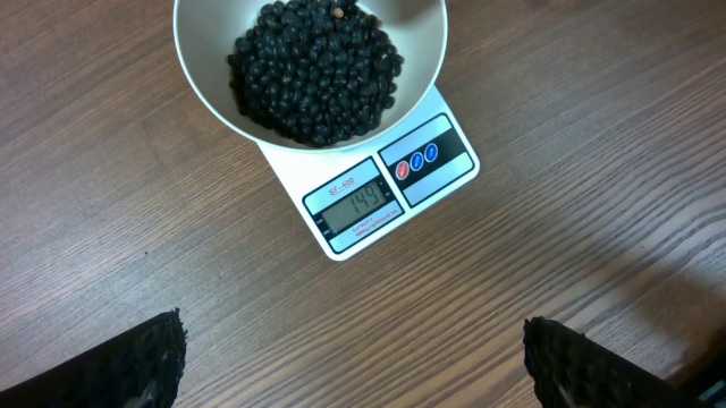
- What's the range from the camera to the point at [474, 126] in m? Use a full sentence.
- The estimated depth of the point at [474, 126] from the camera is 0.336m.
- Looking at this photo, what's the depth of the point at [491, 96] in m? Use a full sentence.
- Measured from the camera, the point at [491, 96] is 0.339m away.
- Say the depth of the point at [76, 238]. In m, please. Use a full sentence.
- The point at [76, 238] is at a depth of 0.305m.
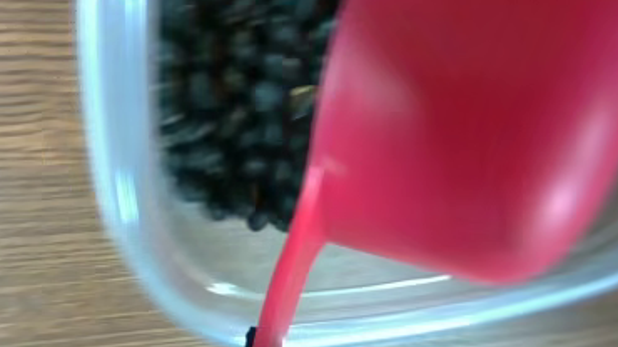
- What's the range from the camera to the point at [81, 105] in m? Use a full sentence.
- The estimated depth of the point at [81, 105] from the camera is 0.150m.
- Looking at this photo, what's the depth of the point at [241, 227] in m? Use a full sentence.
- Measured from the camera, the point at [241, 227] is 0.182m away.
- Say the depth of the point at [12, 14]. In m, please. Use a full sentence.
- The point at [12, 14] is at a depth of 0.134m.
